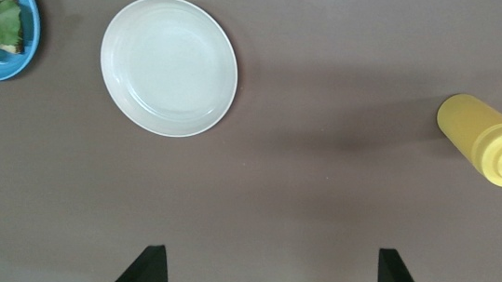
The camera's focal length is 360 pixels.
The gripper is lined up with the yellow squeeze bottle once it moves 21.8 centimetres to the right and 1.4 centimetres up.
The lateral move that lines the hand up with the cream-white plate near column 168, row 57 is 17.6 centimetres to the left.
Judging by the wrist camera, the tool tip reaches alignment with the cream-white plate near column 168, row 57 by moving up.
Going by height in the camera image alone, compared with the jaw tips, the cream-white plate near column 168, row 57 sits higher.
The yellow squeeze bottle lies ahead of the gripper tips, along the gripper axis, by 20.2 centimetres.
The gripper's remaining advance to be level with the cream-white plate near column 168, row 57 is 37.6 centimetres.
